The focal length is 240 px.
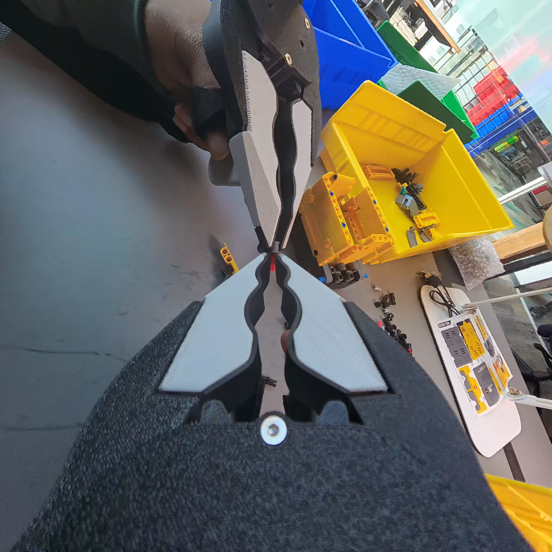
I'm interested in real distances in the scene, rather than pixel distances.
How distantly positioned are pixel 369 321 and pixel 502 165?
6749 millimetres

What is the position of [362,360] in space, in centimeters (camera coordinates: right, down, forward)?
(2.6, 2.6, 7.1)

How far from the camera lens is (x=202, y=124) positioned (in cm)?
13.9

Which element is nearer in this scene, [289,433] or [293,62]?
[289,433]

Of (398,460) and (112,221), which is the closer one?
(398,460)

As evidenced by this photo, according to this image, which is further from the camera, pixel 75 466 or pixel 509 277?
pixel 509 277

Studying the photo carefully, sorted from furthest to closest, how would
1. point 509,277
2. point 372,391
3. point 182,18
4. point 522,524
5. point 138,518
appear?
point 509,277 → point 522,524 → point 182,18 → point 372,391 → point 138,518

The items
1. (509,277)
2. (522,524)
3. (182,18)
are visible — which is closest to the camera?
(182,18)

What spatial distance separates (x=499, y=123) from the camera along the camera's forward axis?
356.6 cm

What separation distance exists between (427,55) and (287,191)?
6215 millimetres

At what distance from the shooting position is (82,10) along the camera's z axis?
16.4 cm

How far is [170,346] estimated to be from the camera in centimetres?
7.5

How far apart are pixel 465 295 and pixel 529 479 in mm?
269

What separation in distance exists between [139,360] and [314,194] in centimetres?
19.7

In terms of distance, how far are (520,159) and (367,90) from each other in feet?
18.562

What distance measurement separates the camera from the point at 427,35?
2399 millimetres

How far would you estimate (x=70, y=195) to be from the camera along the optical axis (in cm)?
16.8

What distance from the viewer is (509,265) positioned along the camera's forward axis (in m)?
1.606

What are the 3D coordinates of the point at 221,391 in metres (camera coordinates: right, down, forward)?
(-0.015, 0.032, 0.064)

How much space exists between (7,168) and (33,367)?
131mm

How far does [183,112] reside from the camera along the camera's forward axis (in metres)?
0.173

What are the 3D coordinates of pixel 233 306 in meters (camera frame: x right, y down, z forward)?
(-0.017, 0.012, 0.092)

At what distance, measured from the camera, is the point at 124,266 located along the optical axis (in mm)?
169
